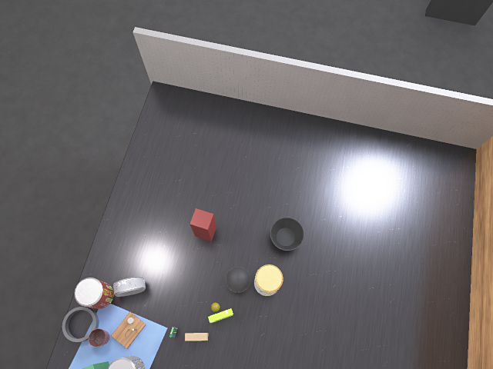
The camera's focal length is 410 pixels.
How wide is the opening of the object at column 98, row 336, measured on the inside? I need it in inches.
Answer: 2
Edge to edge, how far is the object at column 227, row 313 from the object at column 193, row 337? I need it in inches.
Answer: 1
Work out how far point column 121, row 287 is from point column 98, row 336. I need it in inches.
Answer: 6
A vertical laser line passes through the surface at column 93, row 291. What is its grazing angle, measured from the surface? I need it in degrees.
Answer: 90
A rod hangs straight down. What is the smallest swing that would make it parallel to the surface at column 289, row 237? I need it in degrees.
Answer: 90
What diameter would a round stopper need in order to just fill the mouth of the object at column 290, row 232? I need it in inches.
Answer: 4
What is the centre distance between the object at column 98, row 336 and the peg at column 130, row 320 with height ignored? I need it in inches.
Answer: 4
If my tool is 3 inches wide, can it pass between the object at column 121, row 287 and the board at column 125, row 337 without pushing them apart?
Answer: No.
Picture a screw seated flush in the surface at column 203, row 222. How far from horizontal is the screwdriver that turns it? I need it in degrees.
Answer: 90
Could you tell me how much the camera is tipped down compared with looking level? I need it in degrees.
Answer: 70
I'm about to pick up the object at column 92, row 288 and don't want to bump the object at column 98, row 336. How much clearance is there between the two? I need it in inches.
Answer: 2
